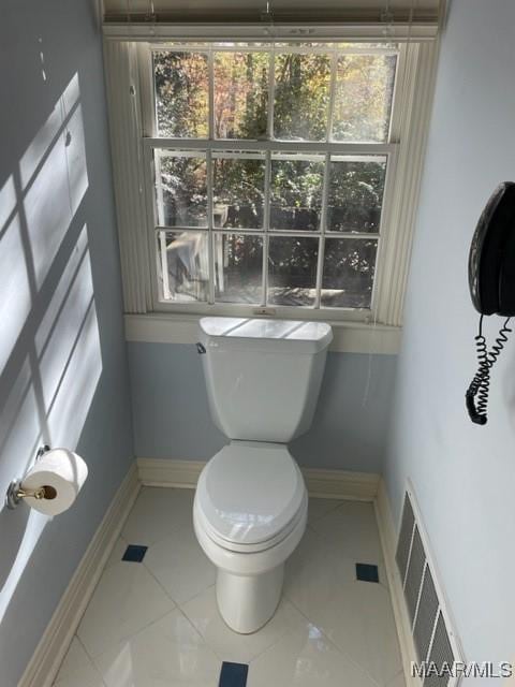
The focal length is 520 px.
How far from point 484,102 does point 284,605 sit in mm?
1625

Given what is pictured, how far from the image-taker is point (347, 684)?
155 cm

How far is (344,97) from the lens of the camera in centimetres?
174

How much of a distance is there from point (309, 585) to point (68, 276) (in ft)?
4.39

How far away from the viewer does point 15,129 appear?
1.21m

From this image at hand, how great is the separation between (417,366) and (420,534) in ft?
1.67

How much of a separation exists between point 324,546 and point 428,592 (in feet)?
2.14

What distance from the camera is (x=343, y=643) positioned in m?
1.67

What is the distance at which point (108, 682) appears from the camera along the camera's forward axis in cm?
155

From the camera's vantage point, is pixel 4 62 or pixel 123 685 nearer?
pixel 4 62

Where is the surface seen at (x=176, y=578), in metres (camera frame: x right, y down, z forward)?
(-0.29, 0.85, 1.89)

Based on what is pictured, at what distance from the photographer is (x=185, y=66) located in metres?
1.75

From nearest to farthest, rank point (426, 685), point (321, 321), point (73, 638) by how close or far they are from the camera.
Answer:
point (426, 685) < point (73, 638) < point (321, 321)

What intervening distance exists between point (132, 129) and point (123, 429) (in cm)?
114

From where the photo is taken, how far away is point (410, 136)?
1.71m

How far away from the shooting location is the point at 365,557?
199cm

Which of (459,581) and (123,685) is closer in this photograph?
(459,581)

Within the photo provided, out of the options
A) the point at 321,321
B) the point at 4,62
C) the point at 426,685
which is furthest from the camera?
the point at 321,321

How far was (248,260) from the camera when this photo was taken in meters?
1.98

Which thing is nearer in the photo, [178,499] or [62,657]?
[62,657]

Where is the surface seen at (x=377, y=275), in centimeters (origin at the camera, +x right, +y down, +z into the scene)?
(44, -25, 193)

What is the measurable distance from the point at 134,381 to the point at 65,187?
903 mm

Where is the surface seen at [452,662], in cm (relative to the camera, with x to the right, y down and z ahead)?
(45, 73, 120)
